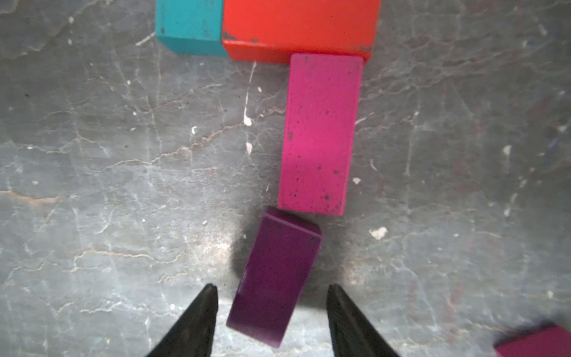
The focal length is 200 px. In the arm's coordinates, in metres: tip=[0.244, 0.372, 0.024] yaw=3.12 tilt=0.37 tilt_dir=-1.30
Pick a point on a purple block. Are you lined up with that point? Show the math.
Purple block: pixel (275, 274)
Spot straight below the gripper: (276, 292)
Gap right in the picture ≈ 0.000 m
Gap up in the picture ≈ 0.009 m
Picture right, in the arm's axes = (cos(yaw), sin(yaw)) = (cos(3.12), sin(3.12)) = (-1.000, 0.022)
Picture up, in the arm's axes = (-sin(yaw), cos(yaw)) = (-0.022, -1.000)
Move = gap right × picture right + gap up × picture up = 0.000 × (-1.000, 0.022) + 0.009 × (-0.022, -1.000) = (0.000, -0.009) m
Target = tip + move = (0.244, 0.372) + (0.000, -0.009) = (0.244, 0.363) m
Length of the move = √(0.000² + (-0.009)²) = 0.009 m
Lined up (within 0.02 m)? 0.009 < 0.02, so yes
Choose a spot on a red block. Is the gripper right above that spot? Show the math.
Red block: pixel (299, 28)
Spot straight below the gripper: (276, 292)
Gap right in the picture ≈ 0.009 m
Gap up in the picture ≈ 0.105 m
Picture right, in the arm's axes = (cos(yaw), sin(yaw)) = (cos(3.12), sin(3.12)) = (-1.000, 0.022)
Picture up, in the arm's axes = (-sin(yaw), cos(yaw)) = (-0.022, -1.000)
Move = gap right × picture right + gap up × picture up = 0.009 × (-1.000, 0.022) + 0.105 × (-0.022, -1.000) = (-0.011, -0.105) m
Target = tip + move = (0.244, 0.372) + (-0.011, -0.105) = (0.233, 0.267) m
Length of the move = √((-0.011)² + (-0.105)²) = 0.106 m
Lined up (within 0.02 m)? 0.106 ≥ 0.02, so no
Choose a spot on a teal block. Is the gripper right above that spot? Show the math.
Teal block: pixel (188, 24)
Spot straight below the gripper: (276, 292)
Gap right in the picture ≈ -0.035 m
Gap up in the picture ≈ 0.109 m
Picture right, in the arm's axes = (cos(yaw), sin(yaw)) = (cos(3.12), sin(3.12)) = (-1.000, 0.022)
Picture up, in the arm's axes = (-sin(yaw), cos(yaw)) = (-0.022, -1.000)
Move = gap right × picture right + gap up × picture up = -0.035 × (-1.000, 0.022) + 0.109 × (-0.022, -1.000) = (0.033, -0.110) m
Target = tip + move = (0.244, 0.372) + (0.033, -0.110) = (0.277, 0.262) m
Length of the move = √(0.033² + (-0.110)²) = 0.115 m
Lined up (within 0.02 m)? 0.115 ≥ 0.02, so no
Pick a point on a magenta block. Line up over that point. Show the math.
Magenta block: pixel (318, 132)
Spot straight below the gripper: (276, 292)
Gap right in the picture ≈ 0.018 m
Gap up in the picture ≈ 0.069 m
Picture right, in the arm's axes = (cos(yaw), sin(yaw)) = (cos(3.12), sin(3.12)) = (-1.000, 0.022)
Picture up, in the arm's axes = (-sin(yaw), cos(yaw)) = (-0.022, -1.000)
Move = gap right × picture right + gap up × picture up = 0.018 × (-1.000, 0.022) + 0.069 × (-0.022, -1.000) = (-0.020, -0.069) m
Target = tip + move = (0.244, 0.372) + (-0.020, -0.069) = (0.224, 0.303) m
Length of the move = √((-0.020)² + (-0.069)²) = 0.072 m
Lined up before the move (within 0.02 m)? 0.072 ≥ 0.02, so no
